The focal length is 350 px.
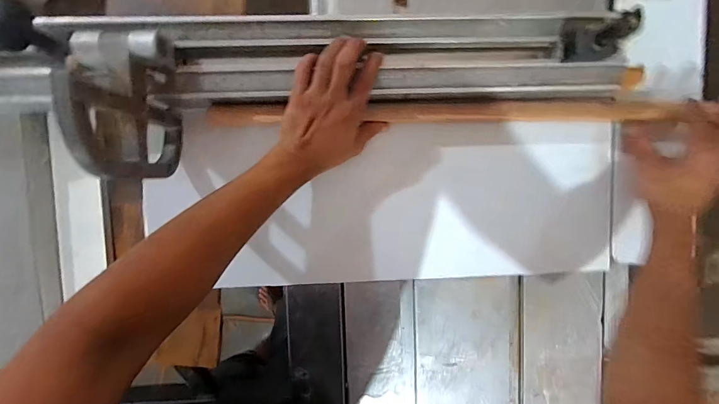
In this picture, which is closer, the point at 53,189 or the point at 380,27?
the point at 380,27

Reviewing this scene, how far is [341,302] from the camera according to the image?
0.47 m

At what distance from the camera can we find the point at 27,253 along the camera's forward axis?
1.504 ft

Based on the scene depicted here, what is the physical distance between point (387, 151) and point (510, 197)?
0.589 feet

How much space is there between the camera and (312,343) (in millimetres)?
467

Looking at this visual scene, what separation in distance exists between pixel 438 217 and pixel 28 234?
1.762 ft

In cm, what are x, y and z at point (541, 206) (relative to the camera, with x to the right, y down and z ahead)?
(24.8, 0.6, 48.2)

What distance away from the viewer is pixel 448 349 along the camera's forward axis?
48.2 centimetres

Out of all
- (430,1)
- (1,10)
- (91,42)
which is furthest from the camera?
(430,1)

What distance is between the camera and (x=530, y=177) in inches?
18.67

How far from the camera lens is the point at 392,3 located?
0.45 metres

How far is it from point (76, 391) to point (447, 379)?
42.2cm

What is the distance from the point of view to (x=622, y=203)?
1.534 ft

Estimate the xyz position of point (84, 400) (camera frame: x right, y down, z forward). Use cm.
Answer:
(-16.8, 12.1, 21.5)

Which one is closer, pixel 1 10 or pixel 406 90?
pixel 1 10

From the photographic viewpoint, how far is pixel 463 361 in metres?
0.48

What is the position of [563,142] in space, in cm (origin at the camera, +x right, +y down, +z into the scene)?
(26.9, -7.9, 46.6)

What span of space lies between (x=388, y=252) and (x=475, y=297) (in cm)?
13.5

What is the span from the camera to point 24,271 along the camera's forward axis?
17.97 inches

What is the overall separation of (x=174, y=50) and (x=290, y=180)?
18.2cm

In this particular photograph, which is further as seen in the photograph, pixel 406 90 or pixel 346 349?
pixel 346 349

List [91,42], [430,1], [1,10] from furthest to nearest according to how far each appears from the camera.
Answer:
[430,1] → [91,42] → [1,10]

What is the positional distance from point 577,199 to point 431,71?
27.0 cm
